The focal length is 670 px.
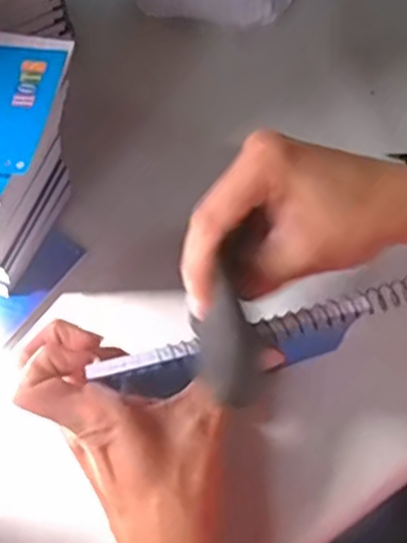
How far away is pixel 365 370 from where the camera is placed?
1.282ft

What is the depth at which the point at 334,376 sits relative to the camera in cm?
38.8

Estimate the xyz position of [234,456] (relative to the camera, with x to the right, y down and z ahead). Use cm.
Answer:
(1.5, 9.4, 36.0)

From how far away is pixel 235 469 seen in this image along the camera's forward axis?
0.357 meters

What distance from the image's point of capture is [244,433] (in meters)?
0.366

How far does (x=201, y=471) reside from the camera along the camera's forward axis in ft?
0.997

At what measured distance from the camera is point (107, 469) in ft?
0.988

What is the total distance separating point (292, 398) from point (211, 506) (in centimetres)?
9.3

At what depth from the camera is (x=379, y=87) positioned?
45.3 cm

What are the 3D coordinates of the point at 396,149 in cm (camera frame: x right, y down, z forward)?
(12.7, -8.2, 44.9)

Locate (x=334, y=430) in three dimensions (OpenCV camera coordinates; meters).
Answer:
(0.068, 0.083, 0.377)

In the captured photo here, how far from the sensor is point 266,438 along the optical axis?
366 millimetres

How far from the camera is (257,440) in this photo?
36.5 centimetres
